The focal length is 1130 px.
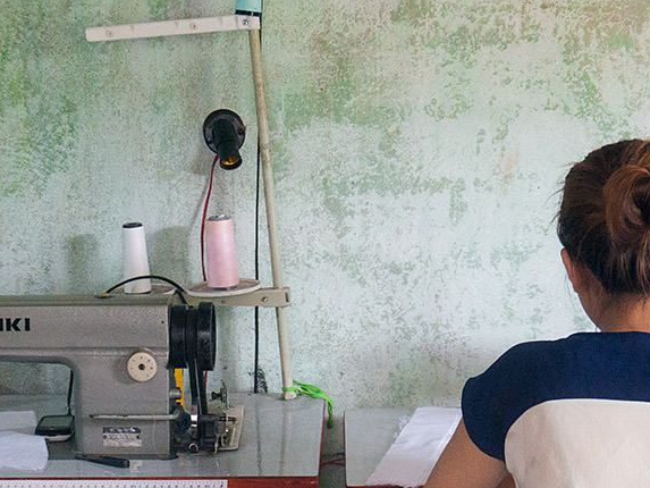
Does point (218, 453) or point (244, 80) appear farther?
point (244, 80)

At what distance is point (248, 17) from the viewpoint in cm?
253

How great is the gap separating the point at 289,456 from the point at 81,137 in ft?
3.21

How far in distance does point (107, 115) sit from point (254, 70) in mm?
394

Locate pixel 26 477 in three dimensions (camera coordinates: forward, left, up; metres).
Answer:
(2.08, 0.56, -0.44)

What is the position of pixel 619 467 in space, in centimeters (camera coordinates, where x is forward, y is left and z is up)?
(139, -35, -27)

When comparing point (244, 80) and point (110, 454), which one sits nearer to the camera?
point (110, 454)

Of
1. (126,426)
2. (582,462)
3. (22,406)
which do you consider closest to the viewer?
(582,462)

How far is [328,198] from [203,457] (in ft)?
2.52

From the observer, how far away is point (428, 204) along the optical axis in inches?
107

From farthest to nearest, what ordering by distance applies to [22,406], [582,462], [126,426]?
1. [22,406]
2. [126,426]
3. [582,462]

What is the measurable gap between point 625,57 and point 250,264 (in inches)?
39.4

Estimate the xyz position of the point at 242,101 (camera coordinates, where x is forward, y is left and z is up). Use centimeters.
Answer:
(268, 20, 34)

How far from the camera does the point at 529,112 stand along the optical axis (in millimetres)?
2679

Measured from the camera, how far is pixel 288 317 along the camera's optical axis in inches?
108

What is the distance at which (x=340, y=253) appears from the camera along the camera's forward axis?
2.73 meters

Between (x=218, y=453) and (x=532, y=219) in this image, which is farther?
(x=532, y=219)

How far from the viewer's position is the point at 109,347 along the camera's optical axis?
2.16 meters

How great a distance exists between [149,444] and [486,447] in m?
0.84

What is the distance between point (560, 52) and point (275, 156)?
2.31 ft

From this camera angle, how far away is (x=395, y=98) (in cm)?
267

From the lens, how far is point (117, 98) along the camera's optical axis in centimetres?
269

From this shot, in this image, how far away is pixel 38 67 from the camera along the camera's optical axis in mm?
2677
